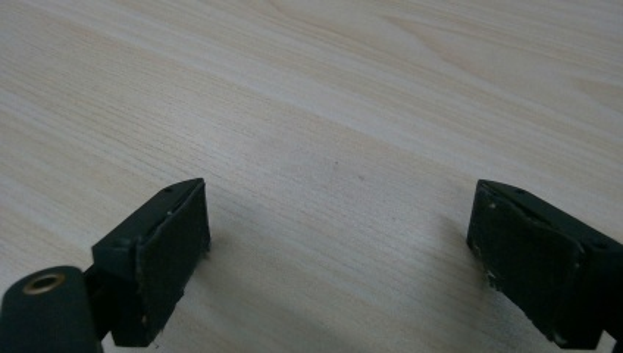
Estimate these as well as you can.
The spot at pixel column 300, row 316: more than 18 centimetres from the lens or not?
no

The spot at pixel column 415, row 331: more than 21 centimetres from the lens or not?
no

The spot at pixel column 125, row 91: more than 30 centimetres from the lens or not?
no

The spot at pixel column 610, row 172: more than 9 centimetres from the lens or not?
yes

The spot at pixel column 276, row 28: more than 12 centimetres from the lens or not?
yes

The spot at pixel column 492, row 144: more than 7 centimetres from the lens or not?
yes

